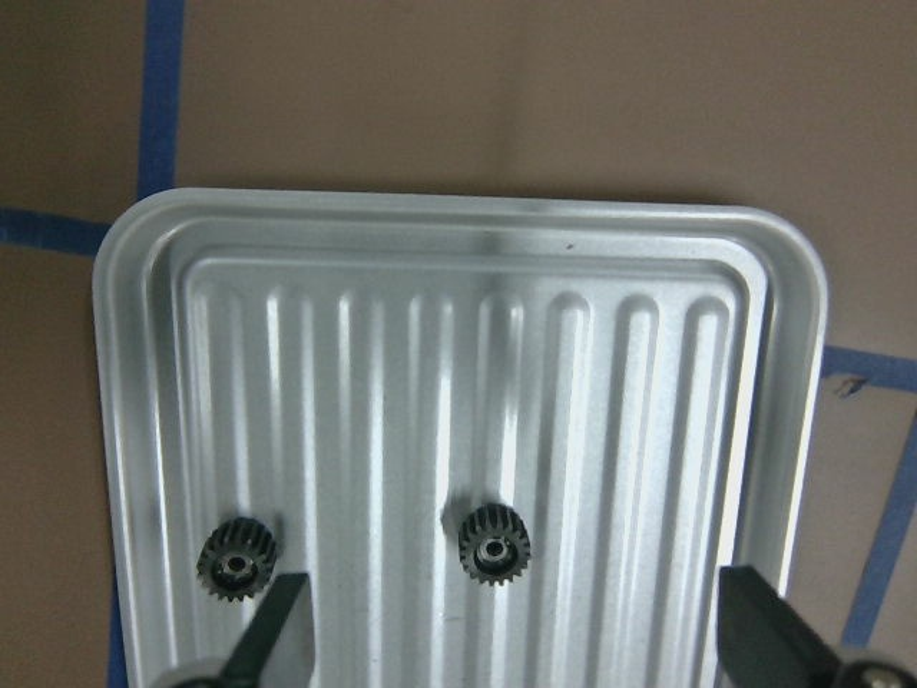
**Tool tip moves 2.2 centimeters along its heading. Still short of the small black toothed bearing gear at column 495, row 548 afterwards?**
Yep

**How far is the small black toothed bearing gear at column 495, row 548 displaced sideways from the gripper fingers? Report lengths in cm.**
Left 0.2 centimeters

